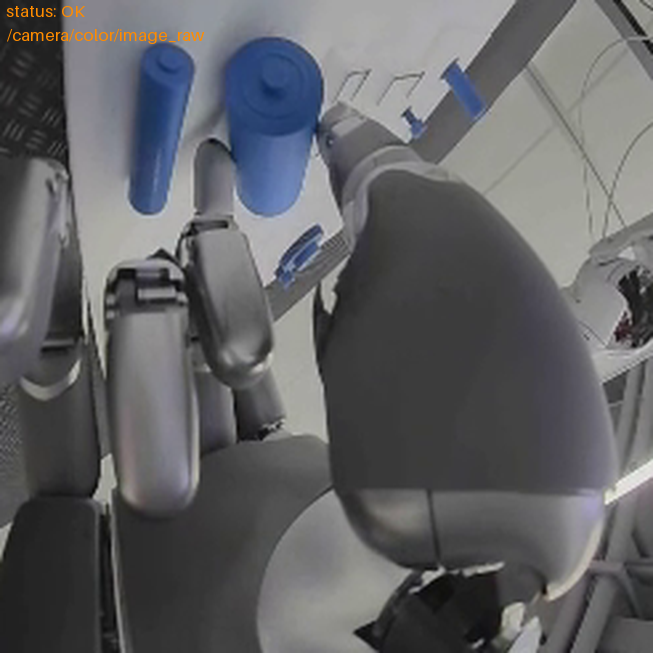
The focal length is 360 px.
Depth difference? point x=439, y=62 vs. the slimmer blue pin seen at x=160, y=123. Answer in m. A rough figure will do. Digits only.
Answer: 0.17
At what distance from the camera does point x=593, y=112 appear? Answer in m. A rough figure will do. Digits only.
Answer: 1.20
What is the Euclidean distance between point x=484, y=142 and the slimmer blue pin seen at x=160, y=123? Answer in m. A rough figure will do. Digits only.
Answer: 1.89
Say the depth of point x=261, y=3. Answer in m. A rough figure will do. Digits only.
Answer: 0.09
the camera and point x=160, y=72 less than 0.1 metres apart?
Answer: Yes
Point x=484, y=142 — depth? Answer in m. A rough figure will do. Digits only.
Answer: 1.62
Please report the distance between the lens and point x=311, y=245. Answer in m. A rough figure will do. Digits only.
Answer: 0.40
